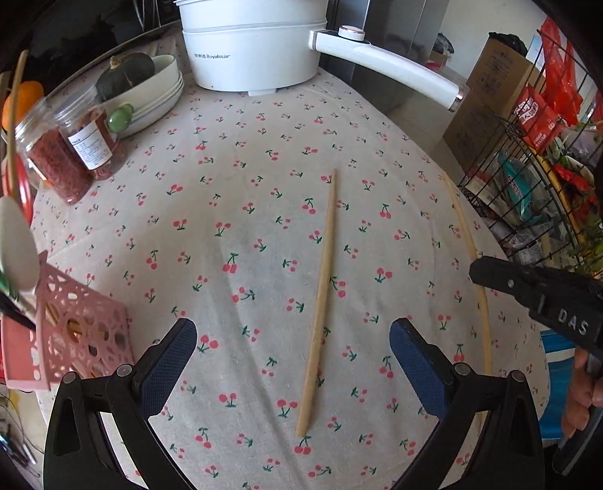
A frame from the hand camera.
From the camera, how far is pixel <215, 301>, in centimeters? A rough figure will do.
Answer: 17 centimeters
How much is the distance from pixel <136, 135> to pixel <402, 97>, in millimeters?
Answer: 1096 millimeters
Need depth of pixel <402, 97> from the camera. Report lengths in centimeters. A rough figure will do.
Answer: 82 centimeters
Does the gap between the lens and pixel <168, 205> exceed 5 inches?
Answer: yes
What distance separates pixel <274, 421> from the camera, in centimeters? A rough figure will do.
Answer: 13 centimeters
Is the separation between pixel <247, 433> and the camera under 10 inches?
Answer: yes
